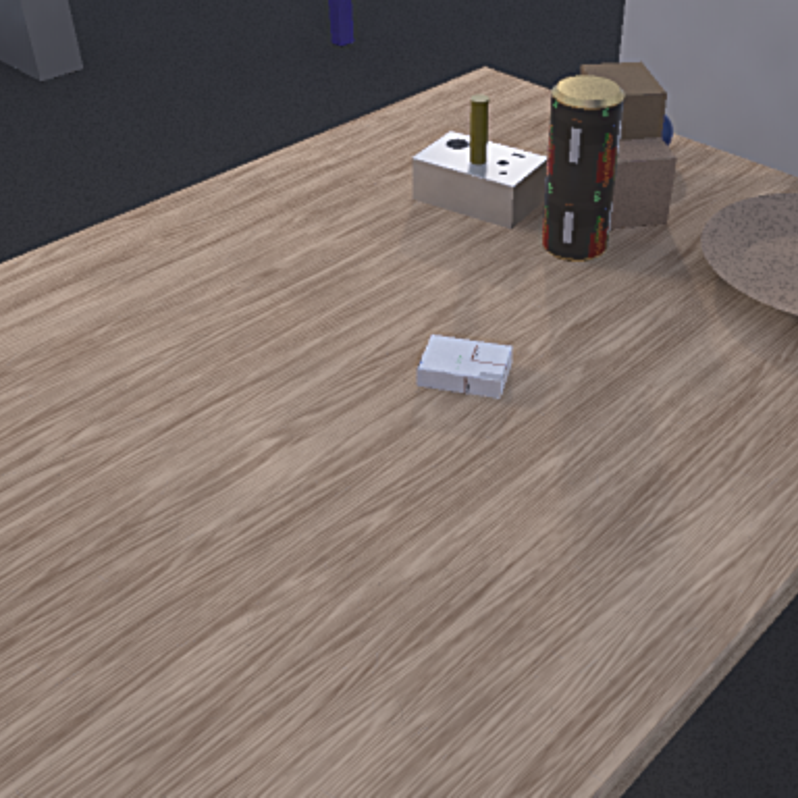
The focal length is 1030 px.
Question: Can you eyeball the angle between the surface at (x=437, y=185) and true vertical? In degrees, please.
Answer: 0

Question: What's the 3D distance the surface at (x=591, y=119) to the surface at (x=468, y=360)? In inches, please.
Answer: 7.9

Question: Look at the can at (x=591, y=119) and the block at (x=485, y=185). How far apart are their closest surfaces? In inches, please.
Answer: 1.2

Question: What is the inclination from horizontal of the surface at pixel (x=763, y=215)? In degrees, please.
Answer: 27

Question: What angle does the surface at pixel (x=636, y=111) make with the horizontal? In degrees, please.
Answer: 90

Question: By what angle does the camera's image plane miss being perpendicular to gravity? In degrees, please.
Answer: 51

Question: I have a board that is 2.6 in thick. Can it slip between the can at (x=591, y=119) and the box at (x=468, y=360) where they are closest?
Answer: yes

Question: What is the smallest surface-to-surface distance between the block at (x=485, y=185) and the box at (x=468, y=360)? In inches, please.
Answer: 7.2

